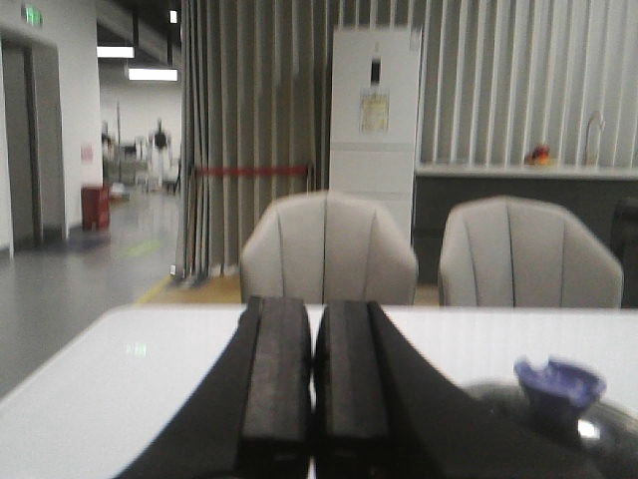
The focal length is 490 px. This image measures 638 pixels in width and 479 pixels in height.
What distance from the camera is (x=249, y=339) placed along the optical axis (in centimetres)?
9.4

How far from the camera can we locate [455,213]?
1404mm

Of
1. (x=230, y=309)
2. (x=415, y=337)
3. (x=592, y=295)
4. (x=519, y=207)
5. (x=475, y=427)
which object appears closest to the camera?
(x=475, y=427)

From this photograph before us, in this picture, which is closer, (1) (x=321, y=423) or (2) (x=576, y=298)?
(1) (x=321, y=423)

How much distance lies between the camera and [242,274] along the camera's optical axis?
4.203 feet

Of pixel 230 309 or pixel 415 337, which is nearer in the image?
pixel 415 337

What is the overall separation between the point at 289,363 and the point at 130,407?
540 millimetres

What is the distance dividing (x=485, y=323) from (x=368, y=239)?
56.4 centimetres

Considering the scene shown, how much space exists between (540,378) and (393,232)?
3.303ft

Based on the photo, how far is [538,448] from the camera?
6.9cm

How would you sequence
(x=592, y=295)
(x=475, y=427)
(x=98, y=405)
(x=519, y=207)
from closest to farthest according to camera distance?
(x=475, y=427), (x=98, y=405), (x=592, y=295), (x=519, y=207)

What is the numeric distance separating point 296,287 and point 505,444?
1.322 meters

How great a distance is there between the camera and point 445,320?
858 millimetres

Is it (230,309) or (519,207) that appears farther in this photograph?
(519,207)

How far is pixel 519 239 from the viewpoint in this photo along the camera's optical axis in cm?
139.5

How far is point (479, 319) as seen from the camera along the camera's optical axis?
0.868 meters

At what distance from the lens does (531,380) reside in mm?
348

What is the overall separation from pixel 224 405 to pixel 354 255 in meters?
1.318

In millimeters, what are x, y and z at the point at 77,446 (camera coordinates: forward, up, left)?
(485, -225, 239)

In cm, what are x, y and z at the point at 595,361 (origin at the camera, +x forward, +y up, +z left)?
(70.9, -20.7, -39.6)

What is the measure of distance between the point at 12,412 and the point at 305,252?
3.011 ft

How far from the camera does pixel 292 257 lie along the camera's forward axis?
1377mm

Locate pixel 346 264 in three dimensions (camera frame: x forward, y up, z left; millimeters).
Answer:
(1391, -136, -76)
